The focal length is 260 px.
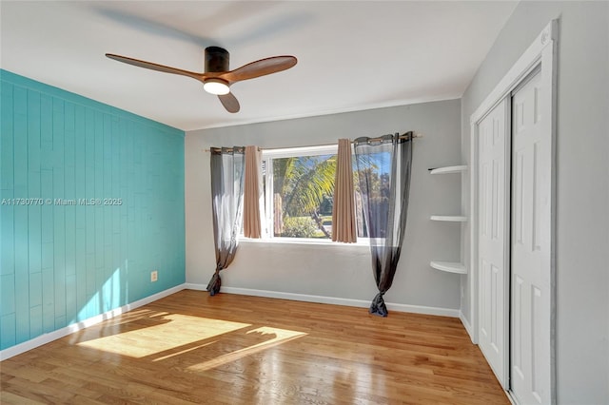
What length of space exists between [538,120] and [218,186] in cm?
341

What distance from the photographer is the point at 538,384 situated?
4.45ft

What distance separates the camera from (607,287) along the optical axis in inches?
33.2

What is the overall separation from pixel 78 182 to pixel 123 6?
2.00 meters

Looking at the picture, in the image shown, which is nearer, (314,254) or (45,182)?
(45,182)

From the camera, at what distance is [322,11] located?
158cm

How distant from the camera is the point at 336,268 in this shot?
10.9 ft

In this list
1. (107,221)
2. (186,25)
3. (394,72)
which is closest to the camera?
(186,25)

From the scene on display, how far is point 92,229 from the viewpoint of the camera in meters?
2.84

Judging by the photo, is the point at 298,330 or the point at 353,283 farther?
the point at 353,283

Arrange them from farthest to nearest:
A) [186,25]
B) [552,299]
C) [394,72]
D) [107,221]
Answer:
[107,221]
[394,72]
[186,25]
[552,299]

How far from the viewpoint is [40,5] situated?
1498 millimetres

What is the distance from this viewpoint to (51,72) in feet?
7.34

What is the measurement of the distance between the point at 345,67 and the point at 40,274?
333 centimetres

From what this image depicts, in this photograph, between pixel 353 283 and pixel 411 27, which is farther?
pixel 353 283

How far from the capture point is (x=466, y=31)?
1774 mm

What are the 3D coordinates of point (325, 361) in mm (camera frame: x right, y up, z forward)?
(174, -1296, 2109)

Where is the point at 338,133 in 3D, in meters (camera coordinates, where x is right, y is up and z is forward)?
(0.43, 0.88, 3.29)

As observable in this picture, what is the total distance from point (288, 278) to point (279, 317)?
0.62 metres

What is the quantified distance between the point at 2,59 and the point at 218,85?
1.77 meters

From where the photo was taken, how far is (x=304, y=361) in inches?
83.2

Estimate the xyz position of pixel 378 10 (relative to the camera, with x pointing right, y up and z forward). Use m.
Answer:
(0.45, 1.16, 1.57)

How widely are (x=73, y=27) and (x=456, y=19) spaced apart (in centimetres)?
246
